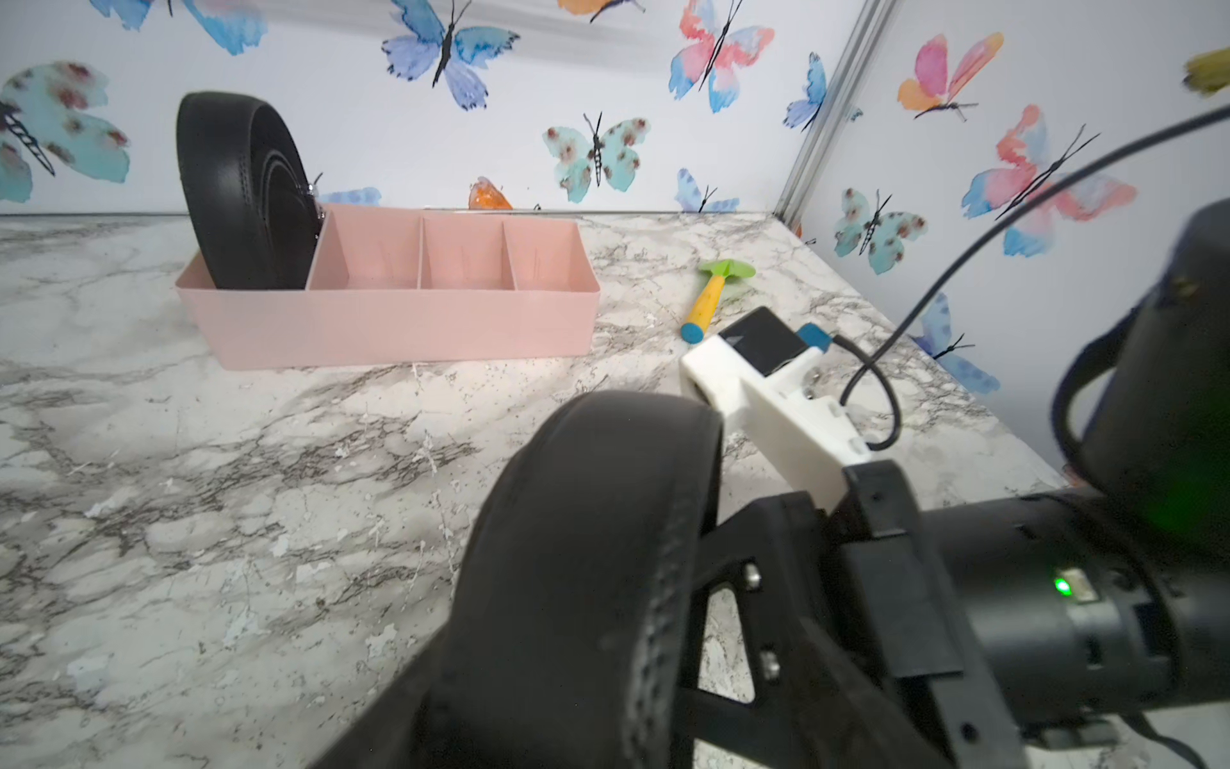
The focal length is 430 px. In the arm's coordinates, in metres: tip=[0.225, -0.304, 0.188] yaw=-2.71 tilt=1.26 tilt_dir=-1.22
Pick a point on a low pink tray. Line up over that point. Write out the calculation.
Low pink tray: pixel (455, 311)
Where the gripper would land: (535, 758)
Offset right in the picture ≈ -0.104 m
Offset up in the picture ≈ 0.250 m
Picture right, in the arm's axes = (cos(yaw), sin(yaw)) = (cos(-2.71), sin(-2.71)) = (-0.908, -0.418)
Picture up, in the arm's axes = (-sin(yaw), cos(yaw)) = (0.418, -0.908)
Move = offset right × picture right + offset up × picture up = -0.104 × (-0.908, -0.418) + 0.250 × (0.418, -0.908) = (0.199, -0.184) m
New position = tip + move = (0.225, -0.304) + (0.199, -0.184) = (0.424, -0.488) m
Length of the move = √(0.199² + (-0.184)²) = 0.271 m
Lined up before the move (within 0.02 m)? 0.271 ≥ 0.02, so no
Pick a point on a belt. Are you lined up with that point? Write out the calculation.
Belt: pixel (254, 212)
Where the gripper would land: (535, 758)
Offset right in the picture ≈ -0.217 m
Offset up in the picture ≈ 0.230 m
Picture right, in the arm's axes = (cos(yaw), sin(yaw)) = (cos(-2.71), sin(-2.71)) = (-0.908, -0.418)
Picture up, in the arm's axes = (-sin(yaw), cos(yaw)) = (0.418, -0.908)
Move = offset right × picture right + offset up × picture up = -0.217 × (-0.908, -0.418) + 0.230 × (0.418, -0.908) = (0.293, -0.118) m
New position = tip + move = (0.225, -0.304) + (0.293, -0.118) = (0.518, -0.422) m
Length of the move = √(0.293² + (-0.118)²) = 0.316 m
Lined up (within 0.02 m)? 0.316 ≥ 0.02, so no
